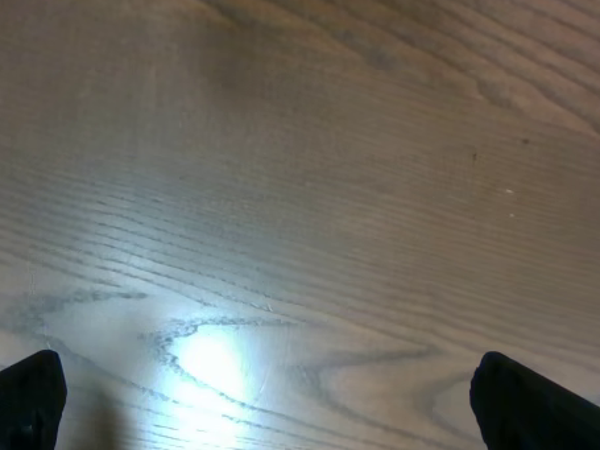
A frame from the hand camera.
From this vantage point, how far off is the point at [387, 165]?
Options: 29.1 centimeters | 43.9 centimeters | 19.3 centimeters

29.1 centimeters

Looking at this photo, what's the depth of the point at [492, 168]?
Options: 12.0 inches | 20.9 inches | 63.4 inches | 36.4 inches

12.0 inches

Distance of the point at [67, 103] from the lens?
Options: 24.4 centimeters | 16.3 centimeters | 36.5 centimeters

24.4 centimeters

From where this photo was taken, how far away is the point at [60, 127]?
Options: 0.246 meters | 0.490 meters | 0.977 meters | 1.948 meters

0.246 meters

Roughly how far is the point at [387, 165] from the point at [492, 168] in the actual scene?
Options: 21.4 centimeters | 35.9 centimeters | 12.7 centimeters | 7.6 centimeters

7.6 centimeters

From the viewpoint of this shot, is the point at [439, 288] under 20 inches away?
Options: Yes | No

Yes

